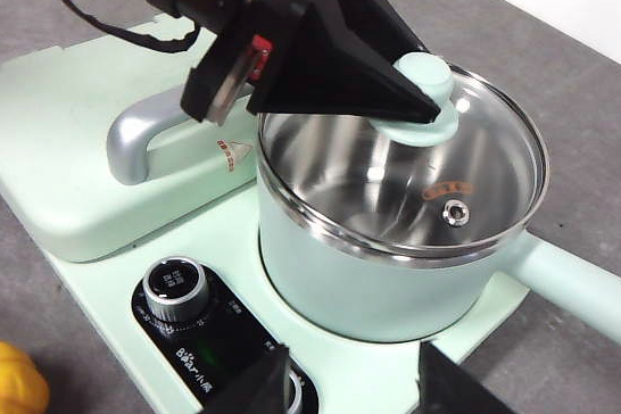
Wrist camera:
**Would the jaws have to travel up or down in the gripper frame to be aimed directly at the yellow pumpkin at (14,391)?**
down

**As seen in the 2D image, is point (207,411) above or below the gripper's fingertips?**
below

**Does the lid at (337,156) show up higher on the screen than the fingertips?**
yes

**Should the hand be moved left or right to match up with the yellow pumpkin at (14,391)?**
left

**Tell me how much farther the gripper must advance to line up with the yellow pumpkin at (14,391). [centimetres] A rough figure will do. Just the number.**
12

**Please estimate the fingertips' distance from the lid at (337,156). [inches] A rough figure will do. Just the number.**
8

